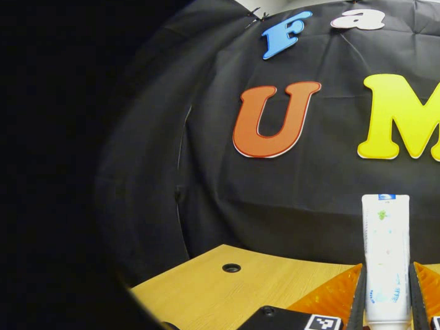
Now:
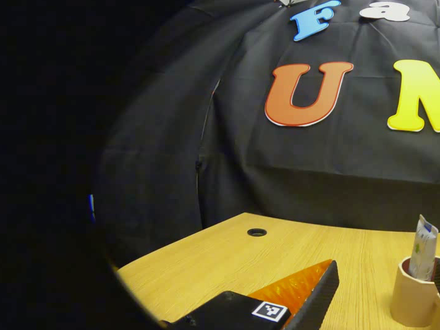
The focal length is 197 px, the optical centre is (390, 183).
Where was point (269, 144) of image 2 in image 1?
[238, 177]
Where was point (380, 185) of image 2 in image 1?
[353, 220]
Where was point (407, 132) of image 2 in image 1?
[380, 160]
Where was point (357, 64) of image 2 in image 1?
[325, 83]
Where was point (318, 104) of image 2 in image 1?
[284, 132]
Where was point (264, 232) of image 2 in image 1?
[238, 268]
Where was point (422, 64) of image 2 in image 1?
[396, 78]
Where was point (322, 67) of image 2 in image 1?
[288, 88]
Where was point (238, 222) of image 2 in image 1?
[217, 256]
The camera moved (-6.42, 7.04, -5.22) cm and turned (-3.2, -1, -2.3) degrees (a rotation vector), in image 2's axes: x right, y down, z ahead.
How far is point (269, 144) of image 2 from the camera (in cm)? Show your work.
In image 1: (238, 177)
Lens distortion: too large to triangulate
Depth ≈ 51.8 cm
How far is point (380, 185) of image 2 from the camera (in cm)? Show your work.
In image 1: (353, 220)
Lens distortion: too large to triangulate
Depth ≈ 56.0 cm
